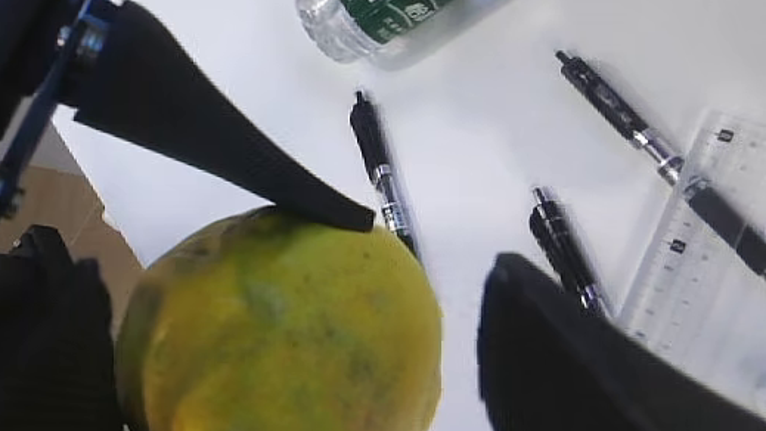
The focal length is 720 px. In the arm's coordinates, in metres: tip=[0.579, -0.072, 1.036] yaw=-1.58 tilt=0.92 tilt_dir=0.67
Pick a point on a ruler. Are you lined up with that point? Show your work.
Ruler: pixel (695, 303)
Spot straight below the gripper: (653, 286)
Gap right in the image: about 0.015 m
Gap up in the image: about -0.007 m
Image right, in the arm's axes = (cos(yaw), sin(yaw)) = (cos(-1.58), sin(-1.58)) = (-0.009, -1.000)
Image up, in the arm's axes = (-sin(yaw), cos(yaw)) = (1.000, -0.009)
Move = gap right * image right + gap up * image up = 0.015 * (-0.009, -1.000) + (-0.007) * (1.000, -0.009) = (-0.007, -0.015) m
Target = tip + move = (0.579, -0.072) + (-0.007, -0.015) = (0.572, -0.087) m
Length of the move = sqrt((-0.007)^2 + (-0.015)^2) = 0.017 m
Lined up (within 0.02 m)? 0.017 < 0.02, so yes
